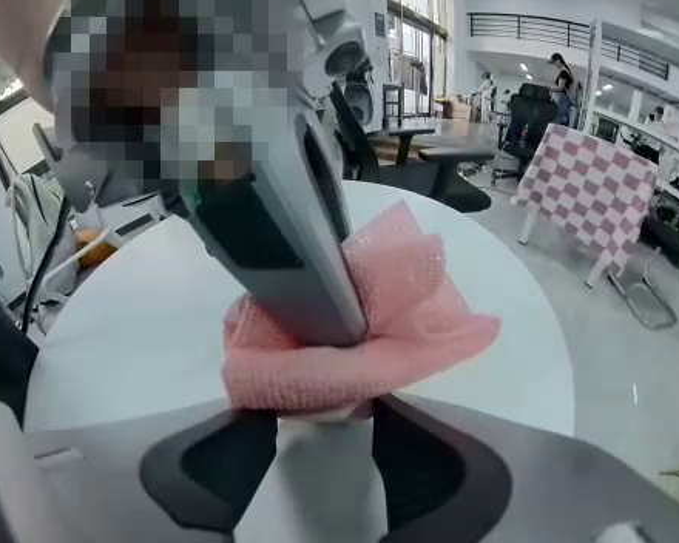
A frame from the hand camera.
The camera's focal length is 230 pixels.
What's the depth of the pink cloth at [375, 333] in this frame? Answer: Its depth is about 10.1 cm.
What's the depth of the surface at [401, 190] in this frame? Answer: Its depth is about 32.2 cm.
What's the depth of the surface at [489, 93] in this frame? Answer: Its depth is about 403.0 cm.
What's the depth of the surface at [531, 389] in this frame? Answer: Its depth is about 10.6 cm.
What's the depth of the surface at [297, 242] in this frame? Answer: Its depth is about 6.6 cm.
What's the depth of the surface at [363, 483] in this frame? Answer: Its depth is about 8.3 cm.
